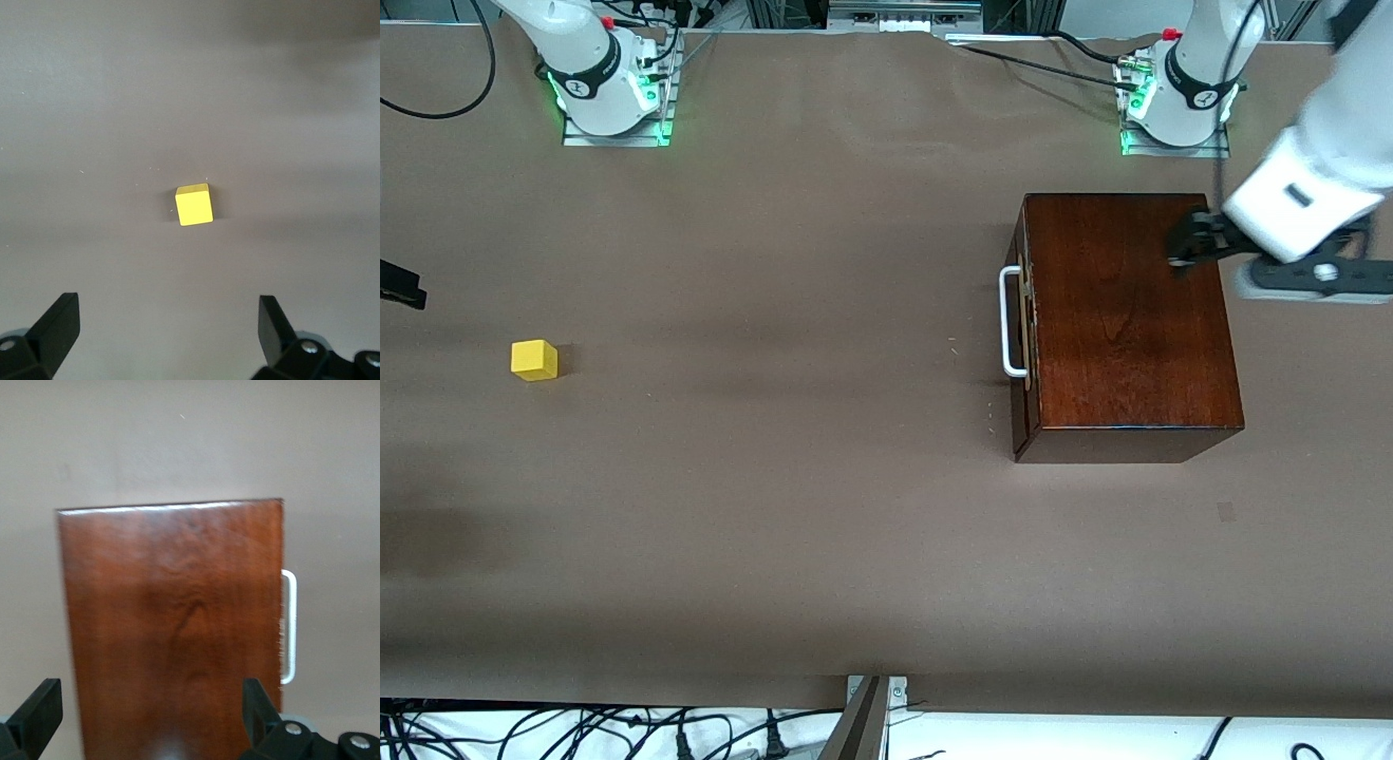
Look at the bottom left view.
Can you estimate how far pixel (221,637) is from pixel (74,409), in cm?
44.7
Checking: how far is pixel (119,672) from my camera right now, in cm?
36.5
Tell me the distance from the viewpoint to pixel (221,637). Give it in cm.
36.6
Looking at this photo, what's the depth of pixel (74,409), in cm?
51.2
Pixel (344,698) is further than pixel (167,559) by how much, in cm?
27.3
